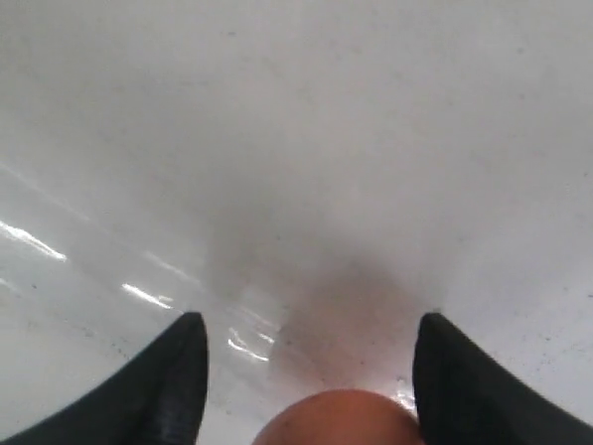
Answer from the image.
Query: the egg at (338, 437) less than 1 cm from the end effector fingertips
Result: No
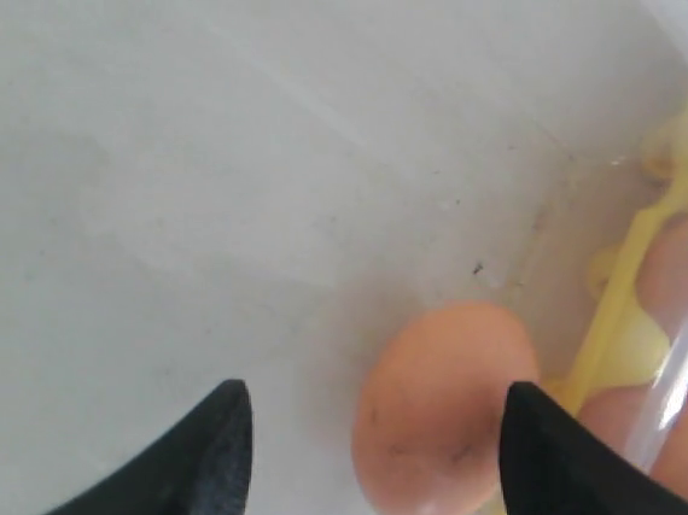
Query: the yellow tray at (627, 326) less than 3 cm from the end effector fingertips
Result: No
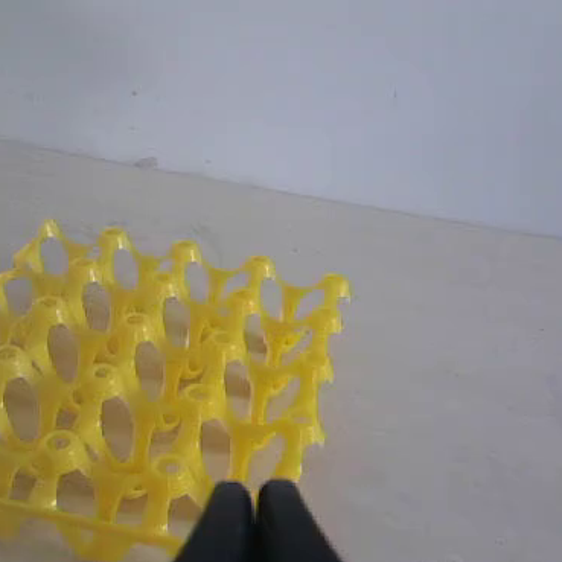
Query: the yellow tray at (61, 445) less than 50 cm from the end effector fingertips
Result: Yes
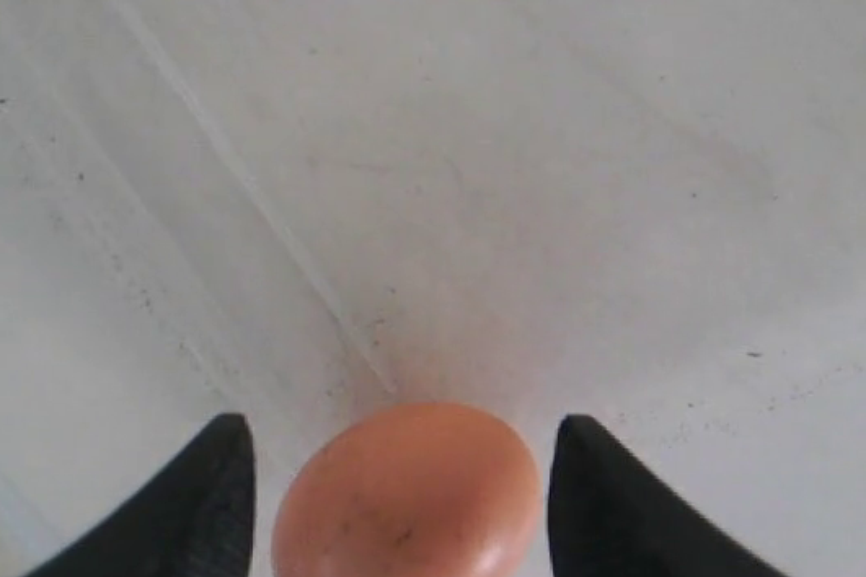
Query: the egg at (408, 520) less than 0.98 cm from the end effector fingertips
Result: No
